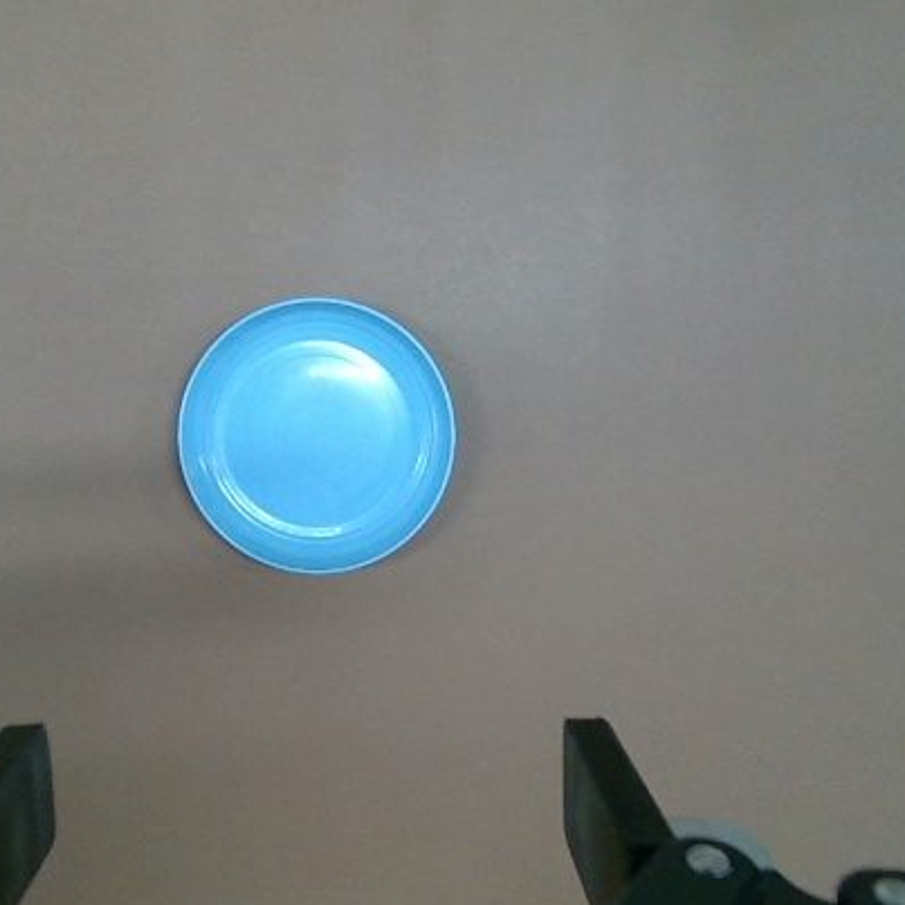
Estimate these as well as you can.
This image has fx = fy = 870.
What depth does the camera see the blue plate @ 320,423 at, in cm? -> It's about 63.7 centimetres away.
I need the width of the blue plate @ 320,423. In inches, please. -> About 7.7 inches, judging by the image.
